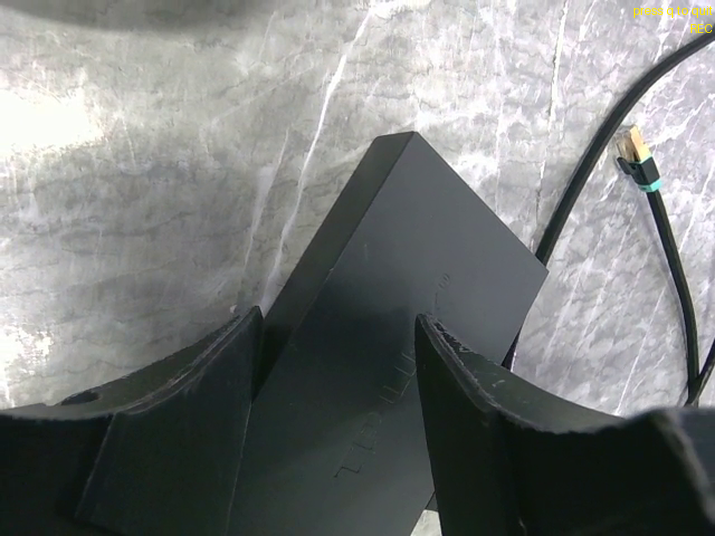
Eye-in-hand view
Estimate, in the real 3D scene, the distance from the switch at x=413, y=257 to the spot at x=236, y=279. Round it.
approximately 6 cm

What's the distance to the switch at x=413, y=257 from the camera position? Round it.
approximately 16 cm

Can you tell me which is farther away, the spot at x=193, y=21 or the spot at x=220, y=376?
the spot at x=193, y=21

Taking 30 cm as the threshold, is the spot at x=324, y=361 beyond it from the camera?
no

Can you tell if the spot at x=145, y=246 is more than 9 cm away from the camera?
yes

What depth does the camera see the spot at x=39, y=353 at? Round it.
approximately 13 cm

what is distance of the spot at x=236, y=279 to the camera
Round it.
approximately 15 cm

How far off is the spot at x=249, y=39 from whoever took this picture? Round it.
approximately 14 cm

